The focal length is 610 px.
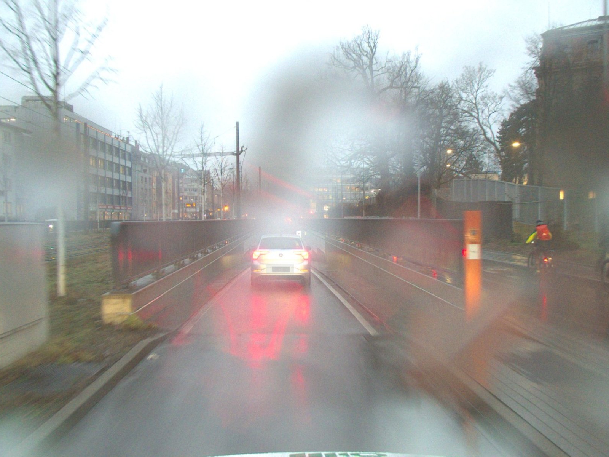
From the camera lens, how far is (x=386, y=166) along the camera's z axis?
6838 cm

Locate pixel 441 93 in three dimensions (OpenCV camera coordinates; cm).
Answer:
(1346, -1265, 6026)

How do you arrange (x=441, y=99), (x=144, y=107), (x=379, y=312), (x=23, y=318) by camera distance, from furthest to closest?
(x=441, y=99) → (x=144, y=107) → (x=379, y=312) → (x=23, y=318)

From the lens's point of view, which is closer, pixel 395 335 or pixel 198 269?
pixel 395 335

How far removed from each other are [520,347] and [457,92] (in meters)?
55.8

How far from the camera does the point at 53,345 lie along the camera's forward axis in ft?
22.3

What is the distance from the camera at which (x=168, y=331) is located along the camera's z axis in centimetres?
850

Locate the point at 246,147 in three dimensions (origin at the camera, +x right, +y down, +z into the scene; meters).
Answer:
(-5.35, -7.11, 56.86)

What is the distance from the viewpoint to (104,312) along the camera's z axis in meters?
9.26

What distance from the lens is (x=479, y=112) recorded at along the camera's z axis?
195 feet

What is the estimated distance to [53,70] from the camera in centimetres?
1059

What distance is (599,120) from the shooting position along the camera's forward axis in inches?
2516

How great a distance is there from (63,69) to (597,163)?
53510 millimetres

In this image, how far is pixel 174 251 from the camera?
1372 centimetres

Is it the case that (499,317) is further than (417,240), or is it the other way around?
(417,240)

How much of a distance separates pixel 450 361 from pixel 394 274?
8359 millimetres

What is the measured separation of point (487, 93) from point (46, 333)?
56817 mm

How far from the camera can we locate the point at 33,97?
1022 cm

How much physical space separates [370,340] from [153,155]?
13841mm

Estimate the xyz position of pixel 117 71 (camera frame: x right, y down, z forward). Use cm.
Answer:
(-329, -265, 1084)

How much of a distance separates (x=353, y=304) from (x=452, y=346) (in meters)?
5.41

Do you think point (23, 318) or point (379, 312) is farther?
point (379, 312)

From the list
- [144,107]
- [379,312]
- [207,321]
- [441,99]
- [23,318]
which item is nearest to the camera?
[23,318]
